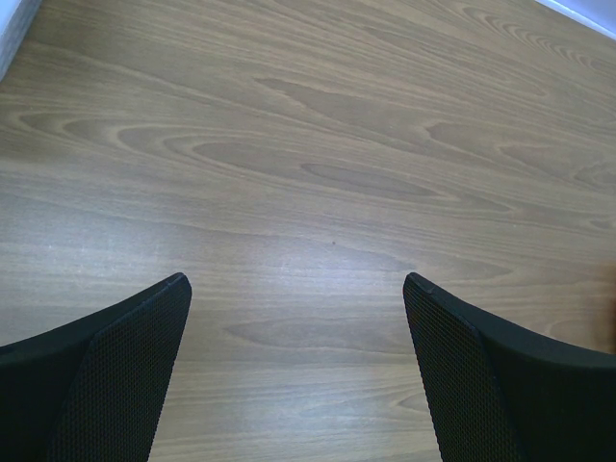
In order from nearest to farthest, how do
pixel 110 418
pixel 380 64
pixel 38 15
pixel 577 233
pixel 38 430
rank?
1. pixel 38 430
2. pixel 110 418
3. pixel 38 15
4. pixel 380 64
5. pixel 577 233

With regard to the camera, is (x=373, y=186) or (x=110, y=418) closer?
(x=110, y=418)

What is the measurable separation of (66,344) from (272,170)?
26.6 cm

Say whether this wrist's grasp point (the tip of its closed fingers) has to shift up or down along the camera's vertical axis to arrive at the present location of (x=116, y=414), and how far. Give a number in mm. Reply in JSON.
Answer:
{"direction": "down", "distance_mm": 27}

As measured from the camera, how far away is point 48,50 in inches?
11.01

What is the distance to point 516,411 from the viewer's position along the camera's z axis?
0.226ft

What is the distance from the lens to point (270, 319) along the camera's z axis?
315 mm

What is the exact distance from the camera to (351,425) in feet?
1.08

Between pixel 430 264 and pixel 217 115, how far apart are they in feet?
0.82

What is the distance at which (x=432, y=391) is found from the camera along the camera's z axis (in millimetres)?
117

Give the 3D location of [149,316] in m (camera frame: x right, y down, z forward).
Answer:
(-0.049, 0.024, 0.113)

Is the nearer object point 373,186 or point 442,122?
point 373,186

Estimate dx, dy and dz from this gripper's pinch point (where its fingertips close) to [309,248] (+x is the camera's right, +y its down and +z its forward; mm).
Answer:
(5, -7, 187)

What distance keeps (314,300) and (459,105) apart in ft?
0.93

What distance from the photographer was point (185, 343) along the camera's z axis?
0.29m

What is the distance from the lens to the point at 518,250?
43.4cm

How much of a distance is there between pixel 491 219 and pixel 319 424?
0.940 ft

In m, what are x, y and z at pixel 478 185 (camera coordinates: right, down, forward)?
(0.190, -0.057, 0.424)

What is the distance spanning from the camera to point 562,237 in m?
0.47

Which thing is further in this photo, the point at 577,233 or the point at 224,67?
the point at 577,233

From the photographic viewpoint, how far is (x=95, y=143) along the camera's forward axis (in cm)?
28.3

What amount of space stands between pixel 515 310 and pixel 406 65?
297mm

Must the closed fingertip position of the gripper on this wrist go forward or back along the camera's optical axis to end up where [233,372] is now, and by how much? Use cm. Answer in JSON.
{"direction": "forward", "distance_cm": 14.9}

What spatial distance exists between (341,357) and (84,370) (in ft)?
0.90

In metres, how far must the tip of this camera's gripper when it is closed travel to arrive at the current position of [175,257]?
0.17

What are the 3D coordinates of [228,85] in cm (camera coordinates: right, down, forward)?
(-7.2, -13.2, 32.9)

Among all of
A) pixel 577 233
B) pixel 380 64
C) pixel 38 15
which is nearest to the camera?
pixel 38 15
